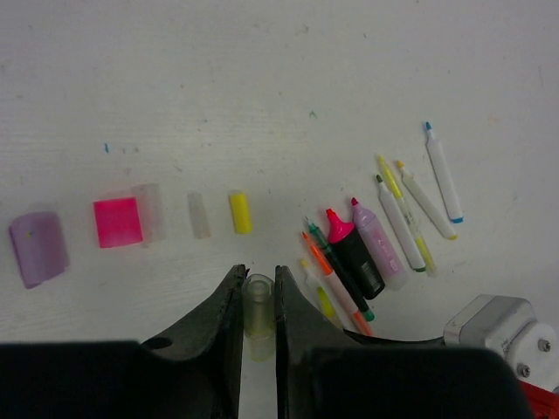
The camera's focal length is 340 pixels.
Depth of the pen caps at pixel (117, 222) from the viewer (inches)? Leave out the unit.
8.7
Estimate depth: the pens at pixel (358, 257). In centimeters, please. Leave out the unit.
29.9
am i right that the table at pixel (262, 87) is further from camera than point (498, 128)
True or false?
false
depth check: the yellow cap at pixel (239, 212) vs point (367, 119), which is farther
point (367, 119)
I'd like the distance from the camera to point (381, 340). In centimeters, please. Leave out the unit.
33.6
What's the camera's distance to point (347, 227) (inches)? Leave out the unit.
11.5
